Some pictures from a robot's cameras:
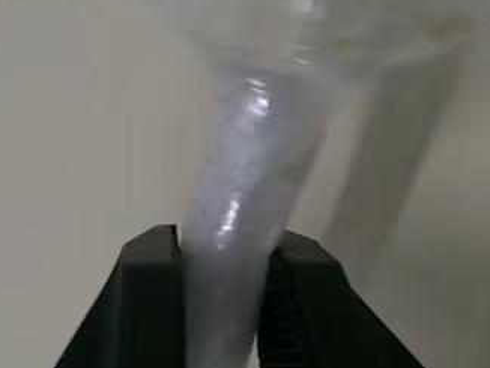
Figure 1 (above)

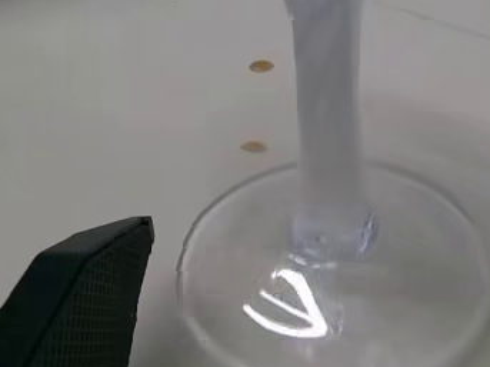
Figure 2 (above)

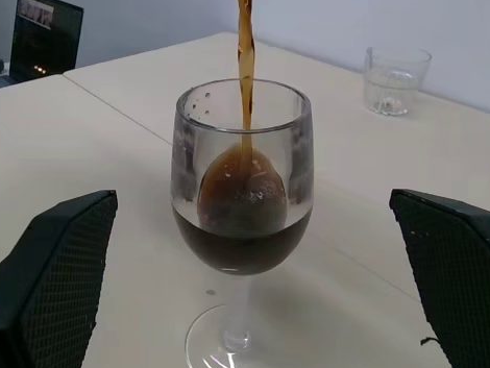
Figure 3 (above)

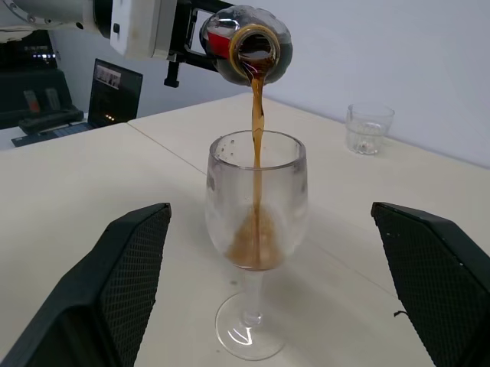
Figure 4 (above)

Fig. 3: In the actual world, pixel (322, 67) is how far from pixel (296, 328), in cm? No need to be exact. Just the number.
54
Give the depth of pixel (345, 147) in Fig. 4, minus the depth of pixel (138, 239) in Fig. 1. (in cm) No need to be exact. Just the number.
49
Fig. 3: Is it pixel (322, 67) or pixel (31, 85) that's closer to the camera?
pixel (31, 85)
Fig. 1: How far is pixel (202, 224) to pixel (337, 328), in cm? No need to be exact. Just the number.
2
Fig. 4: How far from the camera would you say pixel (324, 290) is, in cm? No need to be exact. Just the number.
29
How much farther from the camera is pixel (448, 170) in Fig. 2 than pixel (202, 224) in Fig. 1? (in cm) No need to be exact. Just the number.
6
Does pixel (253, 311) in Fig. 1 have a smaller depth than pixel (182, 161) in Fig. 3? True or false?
True
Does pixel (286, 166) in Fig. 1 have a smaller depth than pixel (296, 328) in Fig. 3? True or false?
True
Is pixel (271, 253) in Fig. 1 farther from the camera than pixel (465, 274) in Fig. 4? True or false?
True
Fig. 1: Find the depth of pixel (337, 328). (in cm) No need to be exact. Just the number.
7
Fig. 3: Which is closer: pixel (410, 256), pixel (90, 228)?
pixel (90, 228)
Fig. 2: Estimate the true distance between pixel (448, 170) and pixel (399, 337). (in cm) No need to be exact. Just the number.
5
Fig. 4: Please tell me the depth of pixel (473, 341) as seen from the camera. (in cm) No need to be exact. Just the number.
6
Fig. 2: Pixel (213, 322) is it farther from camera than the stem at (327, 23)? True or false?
True
